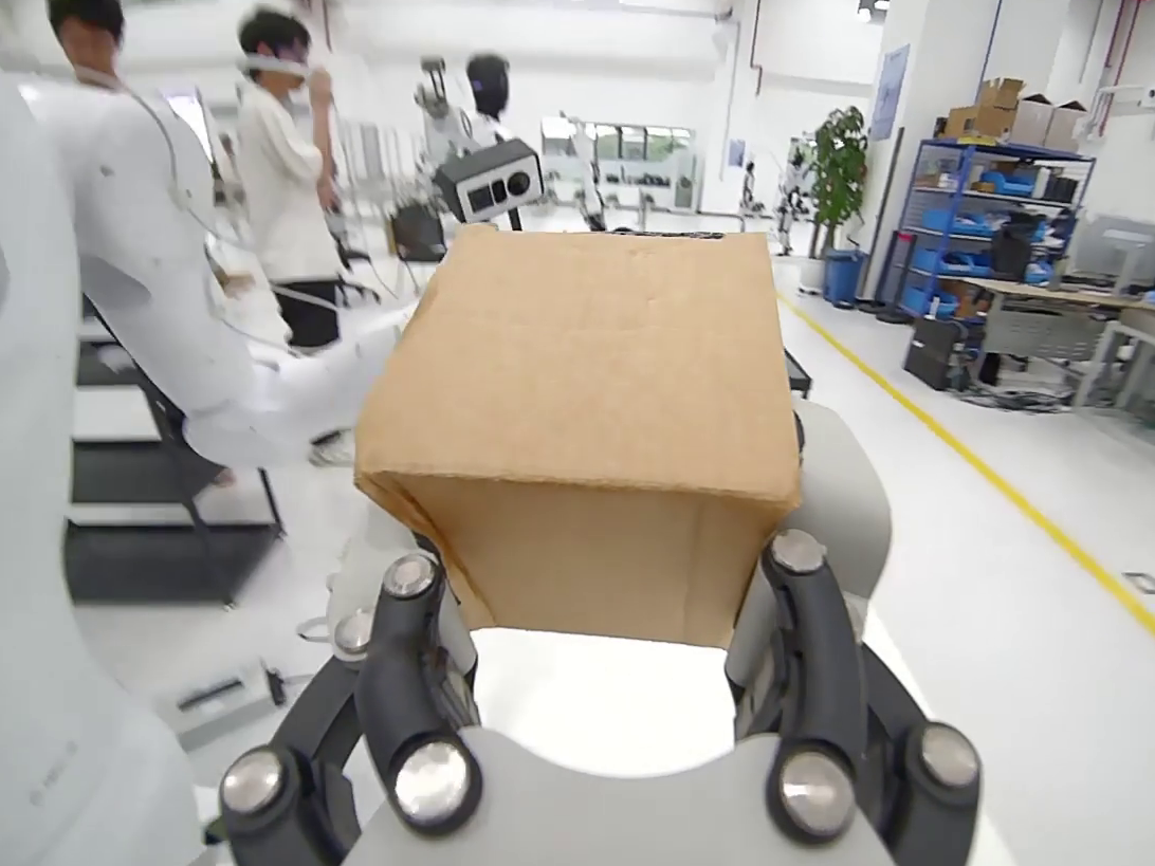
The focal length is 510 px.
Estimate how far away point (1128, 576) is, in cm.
188.2
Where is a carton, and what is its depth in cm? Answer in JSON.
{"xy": [582, 398], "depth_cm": 9.3}
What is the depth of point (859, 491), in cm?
9.7
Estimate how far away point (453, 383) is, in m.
0.096
